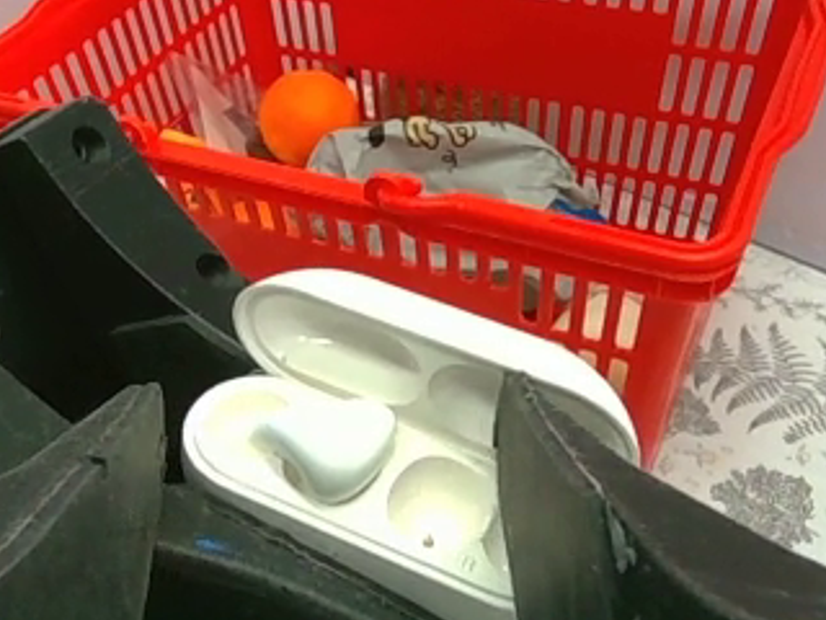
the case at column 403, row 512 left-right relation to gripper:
right
